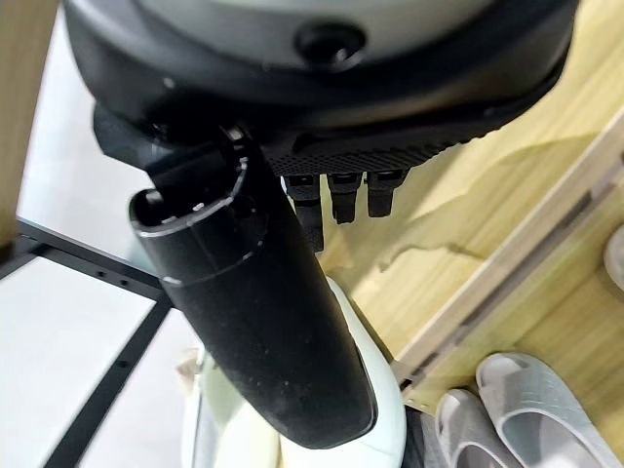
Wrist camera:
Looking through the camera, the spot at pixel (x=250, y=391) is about 0.073 m away.
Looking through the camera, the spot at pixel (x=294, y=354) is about 0.069 m away.
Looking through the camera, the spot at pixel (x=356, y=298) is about 0.281 m away.
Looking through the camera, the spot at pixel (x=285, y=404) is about 0.077 m away.
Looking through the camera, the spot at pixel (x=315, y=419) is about 0.082 m away.
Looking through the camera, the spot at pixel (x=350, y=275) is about 0.296 m away.
